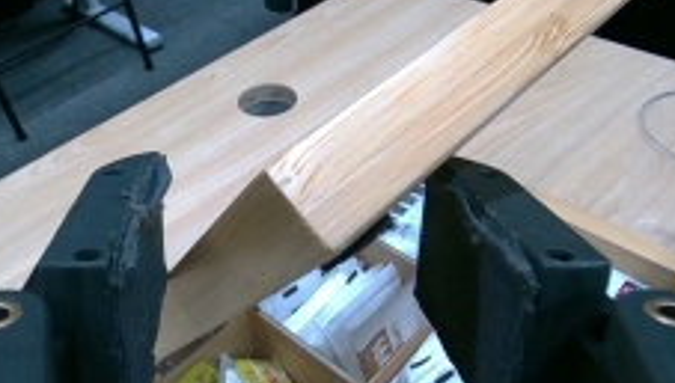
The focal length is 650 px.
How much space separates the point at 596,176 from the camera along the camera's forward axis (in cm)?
46.9

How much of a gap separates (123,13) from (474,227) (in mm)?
2086

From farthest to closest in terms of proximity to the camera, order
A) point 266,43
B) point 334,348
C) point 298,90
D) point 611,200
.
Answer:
point 266,43, point 298,90, point 611,200, point 334,348

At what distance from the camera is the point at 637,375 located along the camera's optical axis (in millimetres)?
68

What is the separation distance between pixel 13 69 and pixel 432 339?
1.883 m

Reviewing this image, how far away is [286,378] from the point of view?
0.278 metres

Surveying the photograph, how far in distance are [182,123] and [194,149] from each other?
4.0 cm

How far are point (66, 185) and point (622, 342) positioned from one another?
45.4 cm

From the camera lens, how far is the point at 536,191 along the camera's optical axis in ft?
1.511

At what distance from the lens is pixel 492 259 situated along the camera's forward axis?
8.9 centimetres

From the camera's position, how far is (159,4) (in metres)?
2.101

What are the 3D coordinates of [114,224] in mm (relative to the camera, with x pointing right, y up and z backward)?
(-30, -4, -83)

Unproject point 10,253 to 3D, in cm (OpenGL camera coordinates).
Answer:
(-22.2, -4.2, -40.9)

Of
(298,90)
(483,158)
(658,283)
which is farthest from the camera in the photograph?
(298,90)

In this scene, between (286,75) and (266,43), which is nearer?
(286,75)

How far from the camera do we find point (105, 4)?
206.0cm

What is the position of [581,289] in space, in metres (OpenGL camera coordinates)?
(0.029, -0.012, -0.081)

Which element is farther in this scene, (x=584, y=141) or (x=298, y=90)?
(x=298, y=90)

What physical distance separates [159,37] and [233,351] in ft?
5.746

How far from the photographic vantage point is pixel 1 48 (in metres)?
1.898

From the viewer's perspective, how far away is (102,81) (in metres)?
1.751

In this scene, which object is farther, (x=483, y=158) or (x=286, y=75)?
(x=286, y=75)

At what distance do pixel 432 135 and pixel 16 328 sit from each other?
0.195 feet
